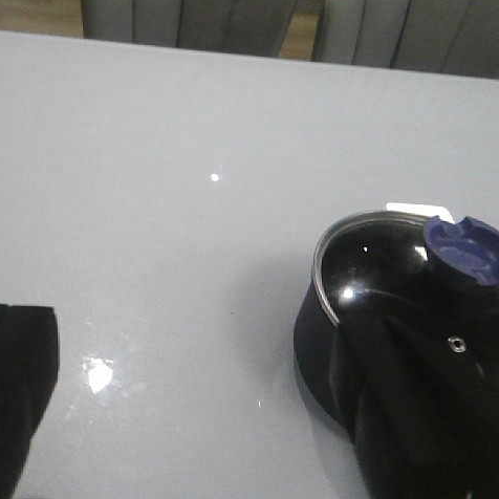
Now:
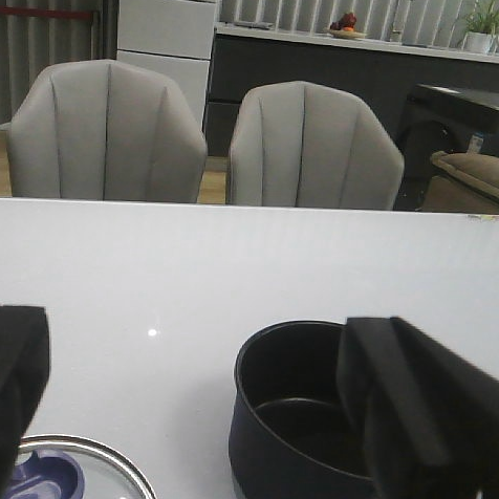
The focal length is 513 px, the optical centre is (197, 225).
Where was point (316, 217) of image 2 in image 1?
[417, 80]
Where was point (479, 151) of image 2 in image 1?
out of view
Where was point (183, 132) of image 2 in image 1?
out of view
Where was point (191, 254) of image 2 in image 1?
[270, 117]
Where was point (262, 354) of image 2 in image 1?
[340, 243]
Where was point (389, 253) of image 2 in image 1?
[498, 129]
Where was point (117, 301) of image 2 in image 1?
[188, 165]
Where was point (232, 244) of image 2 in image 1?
[316, 108]
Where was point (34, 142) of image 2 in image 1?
out of view
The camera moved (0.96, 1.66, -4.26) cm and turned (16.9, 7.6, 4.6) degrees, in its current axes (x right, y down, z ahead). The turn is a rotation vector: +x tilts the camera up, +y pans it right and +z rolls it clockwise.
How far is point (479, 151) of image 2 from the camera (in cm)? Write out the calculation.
In image 1: out of view, so can't triangulate
Estimated depth ≈ 187.5 cm
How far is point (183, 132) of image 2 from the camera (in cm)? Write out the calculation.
In image 1: out of view, so can't triangulate
Estimated depth ≈ 125.6 cm
